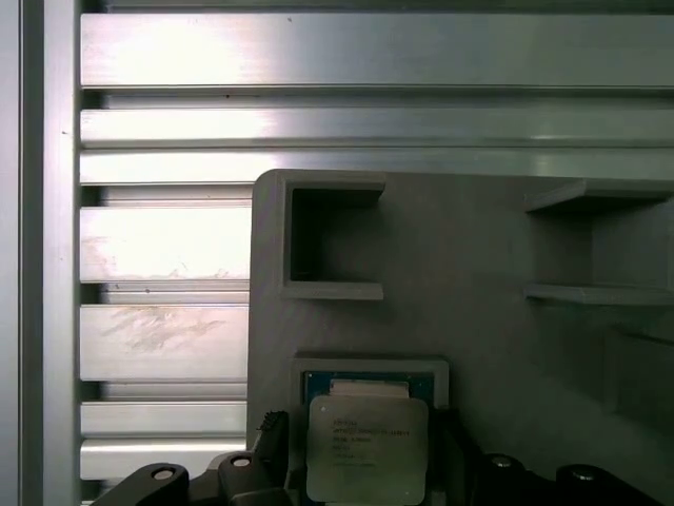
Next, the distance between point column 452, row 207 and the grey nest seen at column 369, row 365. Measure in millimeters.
about 69 millimeters

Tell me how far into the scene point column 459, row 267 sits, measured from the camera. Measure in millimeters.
about 164 millimeters

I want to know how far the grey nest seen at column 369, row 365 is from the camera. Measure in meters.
about 0.153 meters

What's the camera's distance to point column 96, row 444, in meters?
about 0.169 meters

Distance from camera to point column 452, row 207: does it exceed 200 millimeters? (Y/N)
N

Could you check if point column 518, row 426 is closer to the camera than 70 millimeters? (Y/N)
N

